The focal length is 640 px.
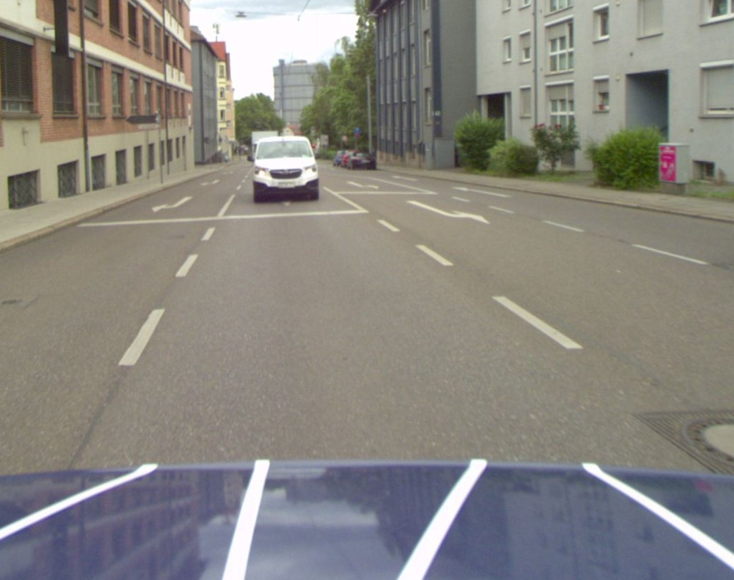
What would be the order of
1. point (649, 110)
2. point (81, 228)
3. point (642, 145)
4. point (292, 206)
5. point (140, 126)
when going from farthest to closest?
point (140, 126), point (649, 110), point (642, 145), point (292, 206), point (81, 228)

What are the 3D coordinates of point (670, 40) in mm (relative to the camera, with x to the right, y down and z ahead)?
(9663, -8096, 21194)

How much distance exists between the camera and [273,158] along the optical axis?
63.3ft

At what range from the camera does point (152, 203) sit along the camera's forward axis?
18991 millimetres

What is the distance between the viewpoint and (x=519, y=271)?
8592 mm

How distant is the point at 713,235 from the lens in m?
12.2

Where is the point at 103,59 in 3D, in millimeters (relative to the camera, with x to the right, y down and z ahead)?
(-10180, -8714, 22384)

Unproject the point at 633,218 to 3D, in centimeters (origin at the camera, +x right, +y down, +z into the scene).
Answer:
(552, -164, 1470)

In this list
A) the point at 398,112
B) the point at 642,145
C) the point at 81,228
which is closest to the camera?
the point at 81,228

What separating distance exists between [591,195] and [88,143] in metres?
16.3

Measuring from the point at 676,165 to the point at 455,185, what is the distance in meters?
10.1

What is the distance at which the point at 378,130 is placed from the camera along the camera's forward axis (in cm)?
6744

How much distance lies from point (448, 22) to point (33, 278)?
3518cm

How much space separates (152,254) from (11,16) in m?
9.22

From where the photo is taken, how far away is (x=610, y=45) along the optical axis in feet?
80.3

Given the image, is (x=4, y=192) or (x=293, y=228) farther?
(x=4, y=192)

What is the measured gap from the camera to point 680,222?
1406cm

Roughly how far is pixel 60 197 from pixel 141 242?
984 centimetres

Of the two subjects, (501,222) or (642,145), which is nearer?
(501,222)

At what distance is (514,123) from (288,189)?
818 inches

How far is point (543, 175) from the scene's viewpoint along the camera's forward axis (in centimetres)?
2840

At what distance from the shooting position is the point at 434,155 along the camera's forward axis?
40.0 m

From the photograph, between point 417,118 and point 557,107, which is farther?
point 417,118
